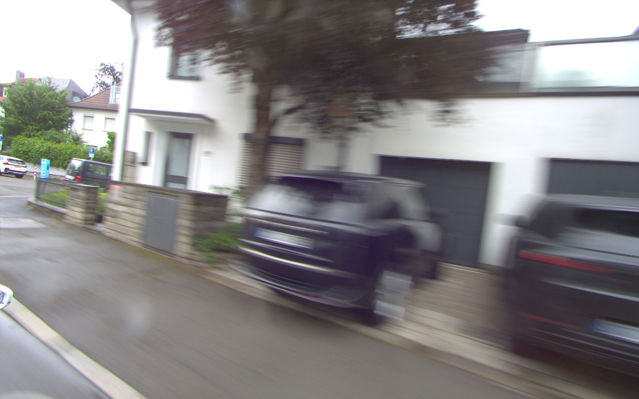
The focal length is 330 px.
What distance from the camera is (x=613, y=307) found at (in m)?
2.60

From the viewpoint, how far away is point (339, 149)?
8.89m

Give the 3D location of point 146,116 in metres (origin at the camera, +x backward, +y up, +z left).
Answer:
(-9.39, 2.53, 5.00)

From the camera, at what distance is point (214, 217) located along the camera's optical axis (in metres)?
6.31

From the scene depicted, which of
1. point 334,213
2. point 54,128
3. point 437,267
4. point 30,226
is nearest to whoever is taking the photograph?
point 334,213

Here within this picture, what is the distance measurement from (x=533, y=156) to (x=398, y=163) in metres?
3.05

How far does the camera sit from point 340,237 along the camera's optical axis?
327 cm

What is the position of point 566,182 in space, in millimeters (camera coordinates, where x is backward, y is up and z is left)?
(-6947, 533, -5202)

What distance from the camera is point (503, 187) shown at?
7.49 metres

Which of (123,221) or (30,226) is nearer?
(123,221)

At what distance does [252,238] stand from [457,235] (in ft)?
20.2

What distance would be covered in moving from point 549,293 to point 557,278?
169 millimetres

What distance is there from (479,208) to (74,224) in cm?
1011

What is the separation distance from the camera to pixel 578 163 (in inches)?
271

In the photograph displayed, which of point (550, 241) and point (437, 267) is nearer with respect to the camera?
point (550, 241)

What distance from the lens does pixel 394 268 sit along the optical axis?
3.91m

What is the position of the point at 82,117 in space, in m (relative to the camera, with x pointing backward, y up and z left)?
(-35.28, 9.38, 25.65)

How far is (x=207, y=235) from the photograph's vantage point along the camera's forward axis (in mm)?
6118

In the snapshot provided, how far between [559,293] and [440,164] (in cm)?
589

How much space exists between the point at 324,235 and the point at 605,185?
6.78m

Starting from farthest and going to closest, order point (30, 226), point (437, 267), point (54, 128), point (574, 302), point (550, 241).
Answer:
point (54, 128)
point (30, 226)
point (437, 267)
point (550, 241)
point (574, 302)

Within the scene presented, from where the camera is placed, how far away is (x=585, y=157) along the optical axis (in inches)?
272
